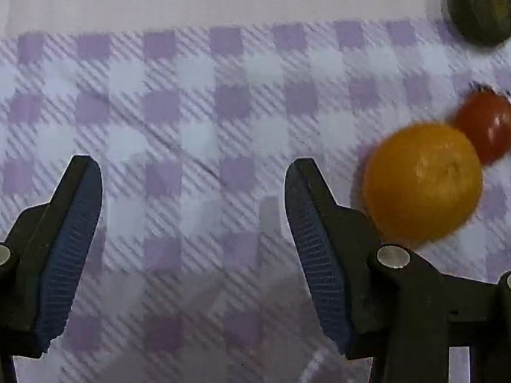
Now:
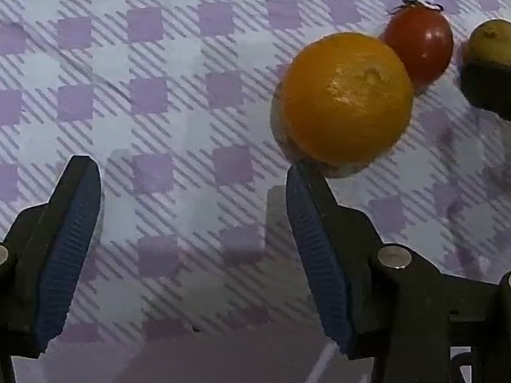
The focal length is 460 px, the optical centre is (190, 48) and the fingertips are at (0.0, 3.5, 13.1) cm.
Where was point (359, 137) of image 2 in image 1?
[436, 223]
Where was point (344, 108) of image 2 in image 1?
[427, 200]
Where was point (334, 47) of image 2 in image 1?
[418, 138]
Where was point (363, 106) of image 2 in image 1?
[443, 197]
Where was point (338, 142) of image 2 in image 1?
[417, 227]
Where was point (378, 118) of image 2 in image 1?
[455, 206]
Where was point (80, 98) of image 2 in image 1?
[169, 175]
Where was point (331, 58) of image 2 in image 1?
[416, 149]
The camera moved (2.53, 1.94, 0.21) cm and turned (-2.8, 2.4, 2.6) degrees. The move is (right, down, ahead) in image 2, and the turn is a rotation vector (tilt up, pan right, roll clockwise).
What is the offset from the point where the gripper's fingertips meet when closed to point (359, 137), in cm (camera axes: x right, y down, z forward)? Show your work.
In image 1: (436, 223)
Lens distortion: too large to triangulate
Depth ~ 12.4 cm
Right of the camera ~ 4.9 cm
Down from the camera ~ 2.6 cm
Offset = (right, down, depth) - fingertips = (4.9, 2.6, 12.4) - (0.0, 3.5, 13.1) = (4.9, -0.9, -0.7) cm
Between the fingers? maybe
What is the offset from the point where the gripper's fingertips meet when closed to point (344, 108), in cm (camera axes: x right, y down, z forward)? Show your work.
In image 1: (427, 200)
Lens distortion: too large to triangulate
Depth ~ 12.4 cm
Right of the camera ~ 4.3 cm
Down from the camera ~ 1.7 cm
Offset = (right, down, depth) - fingertips = (4.3, 1.7, 12.4) - (0.0, 3.5, 13.1) = (4.3, -1.8, -0.7) cm
Between the fingers? no
